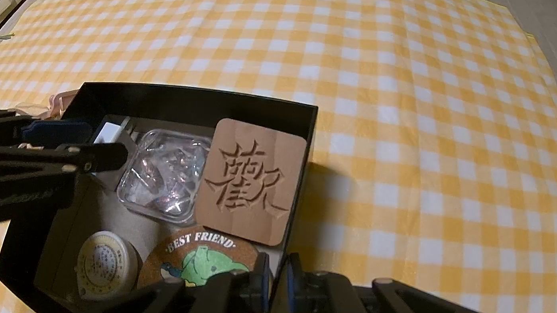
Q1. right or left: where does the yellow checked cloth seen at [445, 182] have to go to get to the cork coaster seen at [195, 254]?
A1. left

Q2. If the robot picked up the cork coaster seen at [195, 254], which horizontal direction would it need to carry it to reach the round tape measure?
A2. left

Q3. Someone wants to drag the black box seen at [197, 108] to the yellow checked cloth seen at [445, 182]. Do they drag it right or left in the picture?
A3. right

